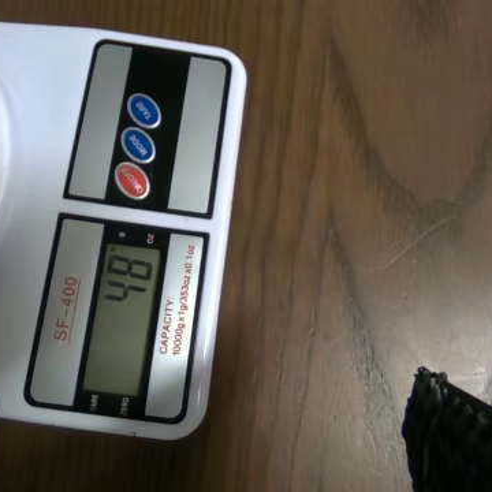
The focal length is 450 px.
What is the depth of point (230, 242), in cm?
17.9
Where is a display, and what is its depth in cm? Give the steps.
Position in the image: (127, 280)
Edges: (111, 392), (134, 247)
Apparent span = √((134 - 111)² + (392 - 247)²) = 147 px
Actual span ≈ 5.1 cm
Depth = focal length × actual span / apparent span = 450 × 5.1 / 147 = 15.6 cm
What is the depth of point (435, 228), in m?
0.17
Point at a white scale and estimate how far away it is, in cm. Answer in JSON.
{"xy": [58, 274], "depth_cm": 15.9}
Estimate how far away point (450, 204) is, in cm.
17.7
